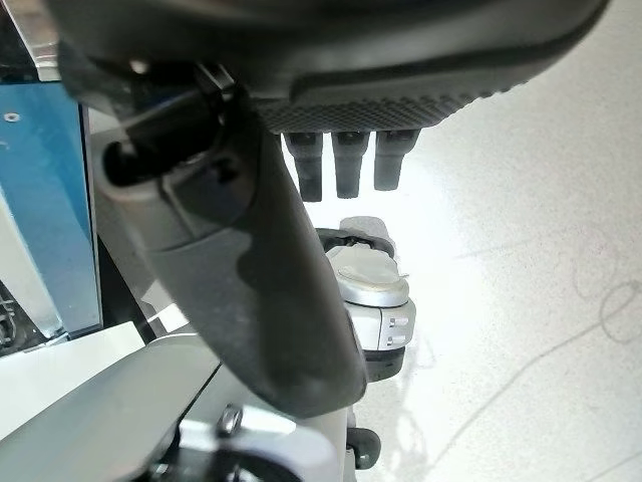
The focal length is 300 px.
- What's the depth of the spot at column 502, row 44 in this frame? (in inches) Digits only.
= 1.9
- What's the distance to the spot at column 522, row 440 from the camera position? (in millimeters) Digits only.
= 617
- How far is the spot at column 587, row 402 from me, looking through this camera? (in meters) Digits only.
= 0.594
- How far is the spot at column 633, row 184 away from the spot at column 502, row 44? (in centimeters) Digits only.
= 78.0
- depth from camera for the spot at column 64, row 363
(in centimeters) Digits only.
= 50.5
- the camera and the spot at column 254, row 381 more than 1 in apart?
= Yes.
